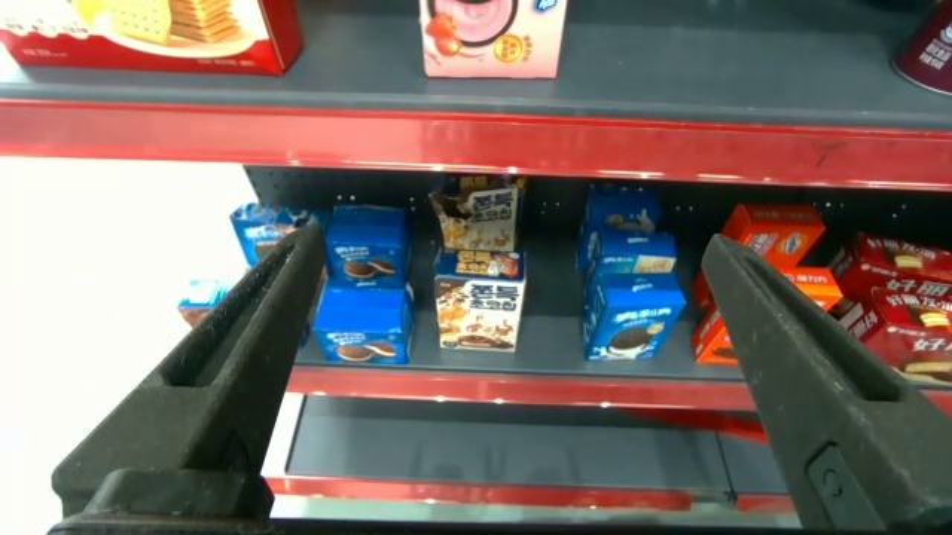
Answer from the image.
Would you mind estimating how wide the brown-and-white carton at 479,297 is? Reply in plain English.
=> Close to 10.3 cm.
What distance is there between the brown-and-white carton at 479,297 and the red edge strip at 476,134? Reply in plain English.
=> Around 29.7 cm, point to point.
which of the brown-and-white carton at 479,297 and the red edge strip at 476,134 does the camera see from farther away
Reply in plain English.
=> I think the brown-and-white carton.
